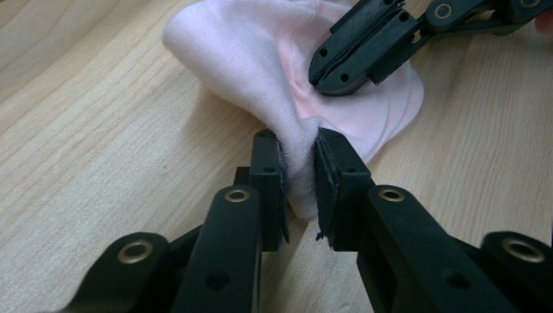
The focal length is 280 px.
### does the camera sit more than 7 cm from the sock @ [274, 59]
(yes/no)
Yes

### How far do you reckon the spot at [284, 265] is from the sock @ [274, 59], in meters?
The actual distance between the spot at [284, 265] and the sock @ [274, 59] is close to 0.071 m.

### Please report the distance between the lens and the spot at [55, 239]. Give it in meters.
The spot at [55, 239] lies at roughly 0.089 m from the camera.

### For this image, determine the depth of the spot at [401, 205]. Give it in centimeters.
From where the picture was taken, the spot at [401, 205] is about 6.1 cm away.

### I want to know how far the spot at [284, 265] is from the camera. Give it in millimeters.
The spot at [284, 265] lies at roughly 99 mm from the camera.

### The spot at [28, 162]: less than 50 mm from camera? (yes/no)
No

